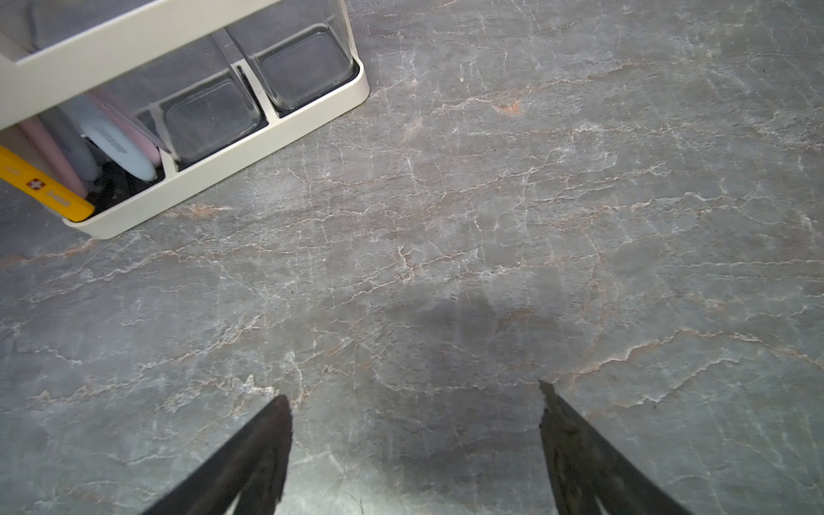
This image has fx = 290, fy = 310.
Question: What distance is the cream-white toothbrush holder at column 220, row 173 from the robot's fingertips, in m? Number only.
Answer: 0.214

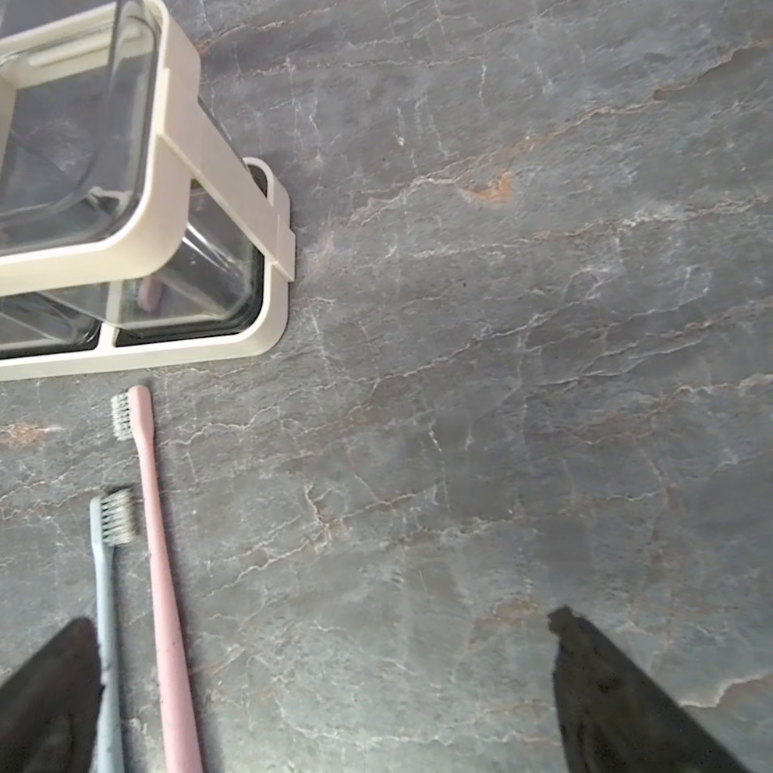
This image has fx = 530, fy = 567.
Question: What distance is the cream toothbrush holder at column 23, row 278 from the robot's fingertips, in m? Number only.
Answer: 0.130

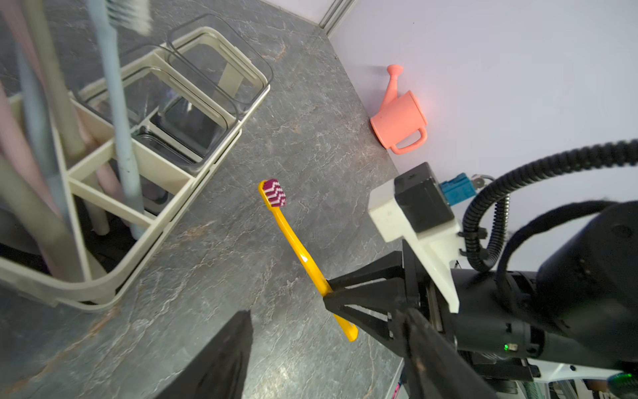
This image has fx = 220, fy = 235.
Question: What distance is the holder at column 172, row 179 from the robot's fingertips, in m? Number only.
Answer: 0.124

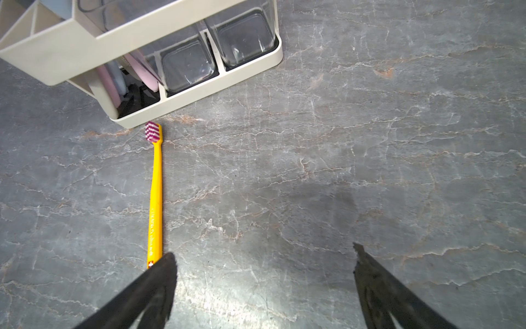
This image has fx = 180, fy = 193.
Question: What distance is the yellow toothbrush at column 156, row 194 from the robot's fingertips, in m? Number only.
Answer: 0.160

